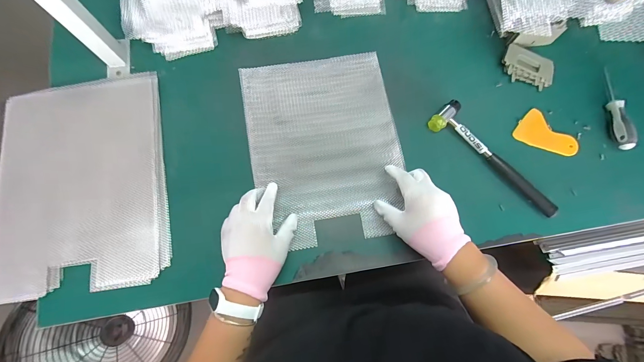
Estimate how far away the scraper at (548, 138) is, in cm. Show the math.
Endpoints: (523, 116), (574, 155)
Real size ≈ 11.1 cm
Size in the image = √((574 - 523)² + (155 - 116)²) = 64 px
Focal length ≈ 290 px
Distance from the camera = focal length · real size / size in the image = 290 · 11.1 / 64 = 50.3 cm
